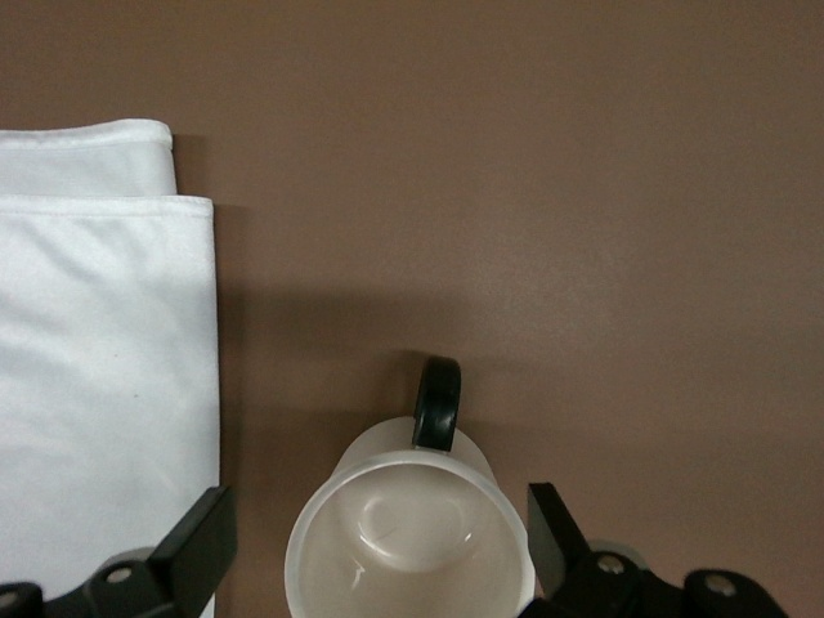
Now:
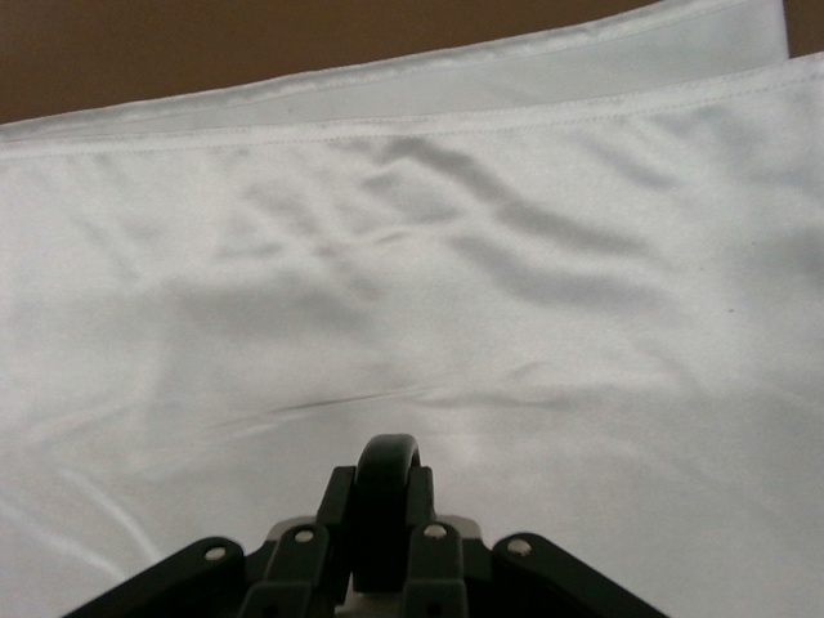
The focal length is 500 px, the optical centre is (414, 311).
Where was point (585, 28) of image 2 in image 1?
[35, 135]
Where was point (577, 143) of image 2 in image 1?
[19, 232]
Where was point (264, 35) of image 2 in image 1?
out of view
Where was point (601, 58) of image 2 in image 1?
[44, 163]
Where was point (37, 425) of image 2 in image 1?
out of view
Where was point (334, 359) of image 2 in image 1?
out of view
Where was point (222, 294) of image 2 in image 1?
out of view
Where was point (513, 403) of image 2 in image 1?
out of view
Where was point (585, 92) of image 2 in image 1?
[29, 189]
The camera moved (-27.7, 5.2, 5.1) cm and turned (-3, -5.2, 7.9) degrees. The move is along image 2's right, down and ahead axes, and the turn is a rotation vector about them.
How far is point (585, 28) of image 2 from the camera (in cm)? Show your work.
In image 1: (35, 135)
Lens distortion: small
Without the rotation = (35, 135) rotated by (3, 5.2, -7.9) degrees = (76, 166)
Shift in x = 76 - 585 = -509 px
Pixels from centre = 76 - 414 = -338 px
Depth = (focal length * move right - pixels from centre * move ahead) / shift = (500 * (-27.7) - (-338) * 5.1) / (-509) = (-13850 - (-1723.8)) / (-509) = -12126.2 / (-509) = 23.8 cm
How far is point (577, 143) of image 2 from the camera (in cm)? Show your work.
In image 1: (19, 232)
Lens distortion: small
Without the rotation = (19, 232) rotated by (3, 5.2, -7.9) degrees = (77, 260)
Shift in x = 77 - 577 = -500 px
Pixels from centre = 77 - 414 = -337 px
Depth = (focal length * move right - pixels from centre * move ahead) / shift = (500 * (-27.7) - (-337) * 5.1) / (-500) = (-13850 - (-1718.7)) / (-500) = -12131.3 / (-500) = 24.3 cm
